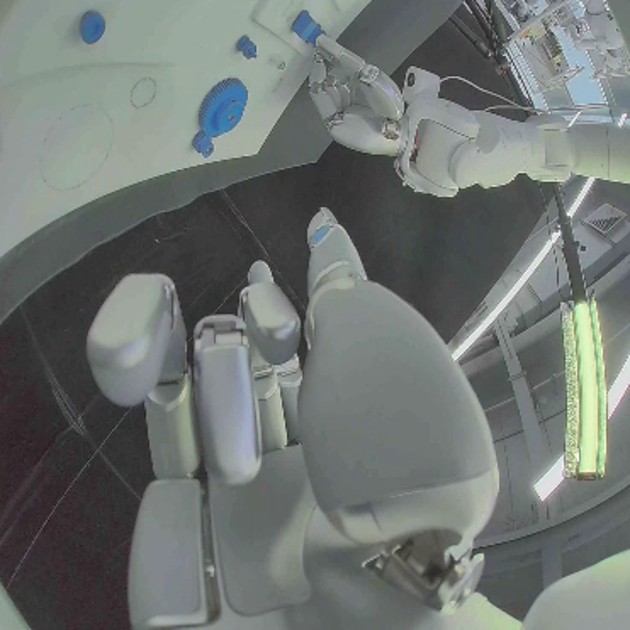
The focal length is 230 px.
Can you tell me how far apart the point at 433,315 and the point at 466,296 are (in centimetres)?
23.0

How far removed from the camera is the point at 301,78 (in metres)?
0.281

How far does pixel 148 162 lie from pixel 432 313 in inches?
50.81

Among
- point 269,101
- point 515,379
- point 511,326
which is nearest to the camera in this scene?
point 269,101

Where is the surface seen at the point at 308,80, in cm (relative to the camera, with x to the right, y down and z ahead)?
(-1.5, -30.5, 29.8)

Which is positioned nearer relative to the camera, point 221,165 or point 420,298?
point 221,165

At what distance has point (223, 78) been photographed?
178 millimetres

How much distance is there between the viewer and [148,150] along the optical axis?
0.171 metres

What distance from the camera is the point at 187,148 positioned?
0.724 feet

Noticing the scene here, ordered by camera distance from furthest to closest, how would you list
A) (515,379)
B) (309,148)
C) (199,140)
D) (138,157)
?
(515,379), (309,148), (199,140), (138,157)

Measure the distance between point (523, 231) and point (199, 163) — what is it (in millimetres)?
1686

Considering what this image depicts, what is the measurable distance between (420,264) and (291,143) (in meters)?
0.853

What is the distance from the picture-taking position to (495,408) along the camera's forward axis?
2.298 metres

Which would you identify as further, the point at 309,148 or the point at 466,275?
the point at 466,275

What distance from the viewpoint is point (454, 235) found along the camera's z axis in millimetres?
1031

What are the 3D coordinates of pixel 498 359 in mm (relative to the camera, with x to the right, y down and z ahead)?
(2413, 489, 2420)

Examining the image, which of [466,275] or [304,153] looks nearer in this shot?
[304,153]

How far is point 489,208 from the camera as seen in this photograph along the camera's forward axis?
97.3cm

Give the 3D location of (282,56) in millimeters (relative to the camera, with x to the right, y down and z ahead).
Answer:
(-44, -254, 211)

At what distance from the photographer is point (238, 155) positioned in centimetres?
33.6

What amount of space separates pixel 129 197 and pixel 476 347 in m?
3.378

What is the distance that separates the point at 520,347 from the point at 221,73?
3585 millimetres

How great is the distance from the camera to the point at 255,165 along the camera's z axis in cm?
42.7
